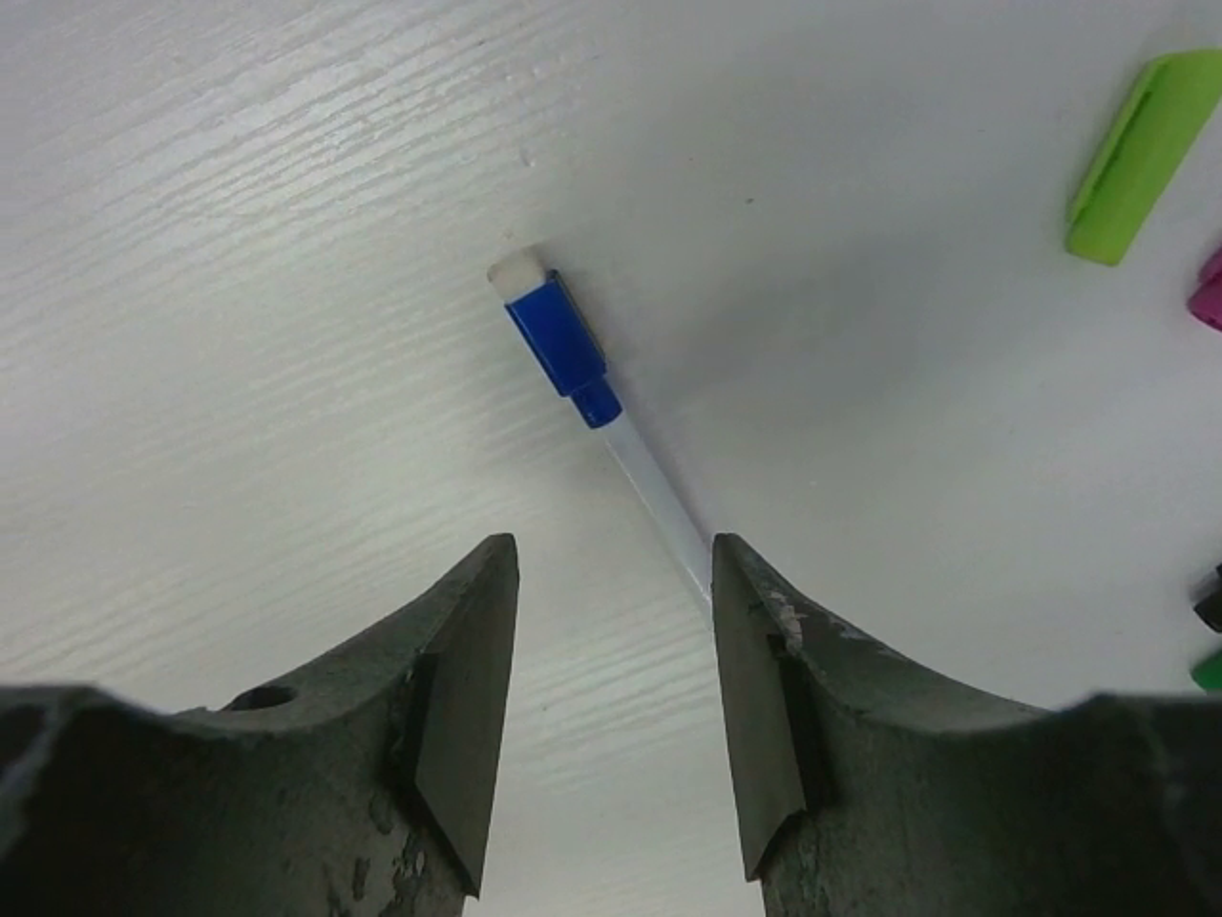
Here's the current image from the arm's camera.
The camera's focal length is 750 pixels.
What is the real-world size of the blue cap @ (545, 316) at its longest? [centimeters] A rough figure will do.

about 3 cm

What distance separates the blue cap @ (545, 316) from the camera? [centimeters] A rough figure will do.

about 15 cm

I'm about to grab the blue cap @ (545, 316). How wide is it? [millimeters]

about 12 mm

